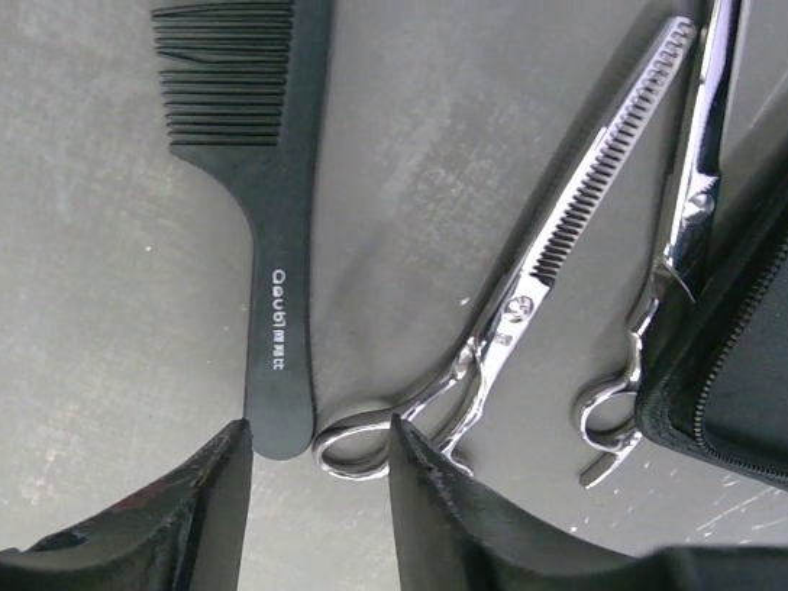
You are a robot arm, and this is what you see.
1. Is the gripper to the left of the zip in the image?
Yes.
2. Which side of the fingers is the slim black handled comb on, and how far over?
About 1.5 centimetres to the left.
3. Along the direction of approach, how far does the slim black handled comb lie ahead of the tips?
Roughly 4.0 centimetres ahead of the tips.
